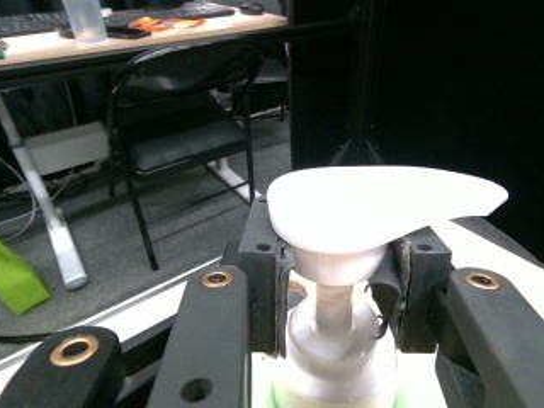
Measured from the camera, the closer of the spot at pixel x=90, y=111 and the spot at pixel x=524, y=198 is the spot at pixel x=524, y=198.
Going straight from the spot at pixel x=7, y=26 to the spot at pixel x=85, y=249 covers 0.76 m.
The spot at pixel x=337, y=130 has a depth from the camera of 1.43 m.
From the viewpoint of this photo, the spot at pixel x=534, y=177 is 1.02 m away.
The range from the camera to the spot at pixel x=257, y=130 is 2.29 m.
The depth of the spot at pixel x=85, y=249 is 1.45 m.
